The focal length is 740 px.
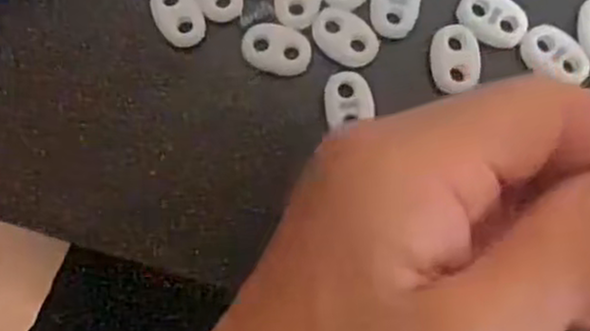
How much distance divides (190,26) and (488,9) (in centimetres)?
9.6

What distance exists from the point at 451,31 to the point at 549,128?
8.4cm

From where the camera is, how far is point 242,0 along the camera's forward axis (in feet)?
0.799

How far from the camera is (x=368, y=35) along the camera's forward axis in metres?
0.243

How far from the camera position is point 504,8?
24.4cm

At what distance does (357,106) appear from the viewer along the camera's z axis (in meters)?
0.238

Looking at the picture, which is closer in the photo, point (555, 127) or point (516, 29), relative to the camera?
point (555, 127)

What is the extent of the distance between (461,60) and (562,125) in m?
0.078

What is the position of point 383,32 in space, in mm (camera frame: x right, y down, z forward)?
(28, -43, 244)

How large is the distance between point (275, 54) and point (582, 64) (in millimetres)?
97

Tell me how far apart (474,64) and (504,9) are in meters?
0.020

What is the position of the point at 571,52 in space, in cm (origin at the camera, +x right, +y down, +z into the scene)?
(8.7, -3.6, 24.2)

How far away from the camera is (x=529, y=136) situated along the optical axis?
0.164 meters

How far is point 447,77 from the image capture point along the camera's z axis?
0.243 m

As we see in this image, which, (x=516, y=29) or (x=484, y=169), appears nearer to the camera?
(x=484, y=169)

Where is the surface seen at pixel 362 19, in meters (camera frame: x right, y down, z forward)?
(0.022, -0.047, 0.243)

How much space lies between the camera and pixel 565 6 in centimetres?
25.1

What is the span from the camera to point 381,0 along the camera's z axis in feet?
0.799

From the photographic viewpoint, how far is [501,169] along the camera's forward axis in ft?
0.527

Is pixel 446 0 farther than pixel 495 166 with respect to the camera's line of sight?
Yes
